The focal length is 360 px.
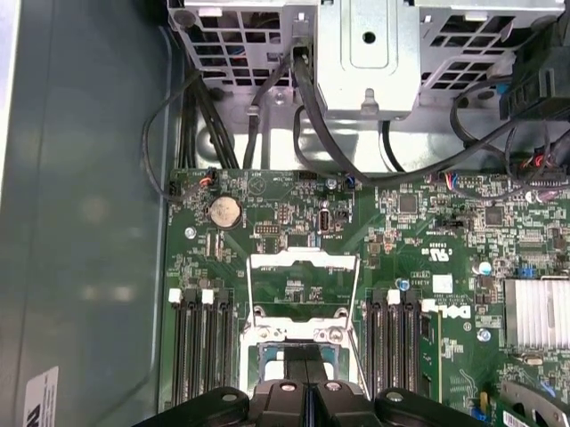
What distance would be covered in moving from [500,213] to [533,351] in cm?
9.2

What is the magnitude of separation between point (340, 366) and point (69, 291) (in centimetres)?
16.4

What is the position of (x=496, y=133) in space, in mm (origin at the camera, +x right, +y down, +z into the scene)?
(135, -53, 222)

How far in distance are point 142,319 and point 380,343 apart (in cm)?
14.9

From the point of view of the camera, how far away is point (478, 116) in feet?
0.848

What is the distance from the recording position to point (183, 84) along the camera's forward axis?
229 mm

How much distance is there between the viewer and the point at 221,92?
261 mm

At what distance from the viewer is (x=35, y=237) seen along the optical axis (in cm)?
11.9

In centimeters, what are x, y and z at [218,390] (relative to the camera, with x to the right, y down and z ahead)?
(-1.9, 5.2, 10.6)

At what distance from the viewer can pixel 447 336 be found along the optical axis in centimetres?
22.9

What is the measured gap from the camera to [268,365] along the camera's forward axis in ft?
0.725

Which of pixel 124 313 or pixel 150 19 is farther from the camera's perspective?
pixel 150 19

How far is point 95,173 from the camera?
0.155 meters

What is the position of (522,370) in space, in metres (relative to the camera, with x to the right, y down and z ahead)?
(0.155, 0.099, 0.226)

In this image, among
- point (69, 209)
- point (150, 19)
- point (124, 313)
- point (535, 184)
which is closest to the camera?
point (69, 209)

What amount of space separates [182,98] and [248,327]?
0.567 feet

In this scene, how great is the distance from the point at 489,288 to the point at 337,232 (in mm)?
106

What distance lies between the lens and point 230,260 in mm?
236

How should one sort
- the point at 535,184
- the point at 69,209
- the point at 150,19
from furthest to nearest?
the point at 535,184 → the point at 150,19 → the point at 69,209

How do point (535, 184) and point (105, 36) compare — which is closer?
point (105, 36)

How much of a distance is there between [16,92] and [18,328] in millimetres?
75

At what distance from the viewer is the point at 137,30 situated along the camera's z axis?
0.636 feet

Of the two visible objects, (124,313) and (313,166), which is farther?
(313,166)
